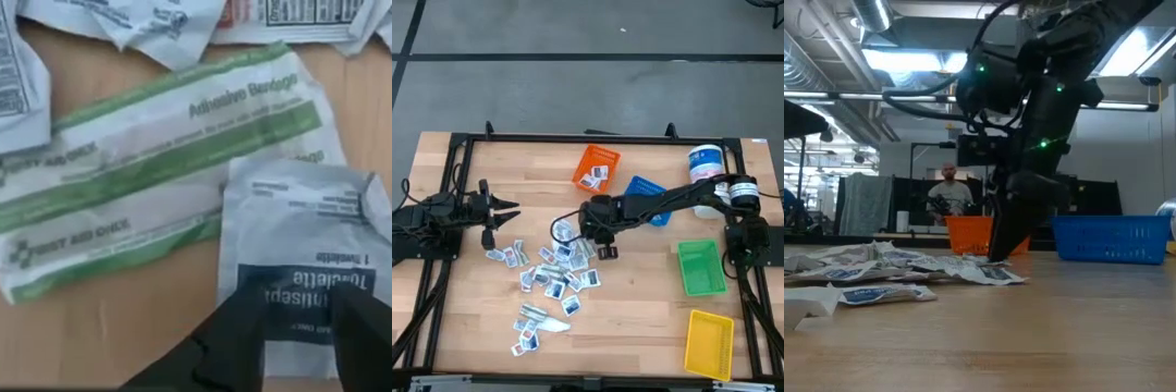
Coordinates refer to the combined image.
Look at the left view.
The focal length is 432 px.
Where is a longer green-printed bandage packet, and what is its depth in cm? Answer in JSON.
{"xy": [137, 172], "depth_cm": 10.1}
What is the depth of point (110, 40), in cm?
9.8
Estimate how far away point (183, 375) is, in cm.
6.3
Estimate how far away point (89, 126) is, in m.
0.10
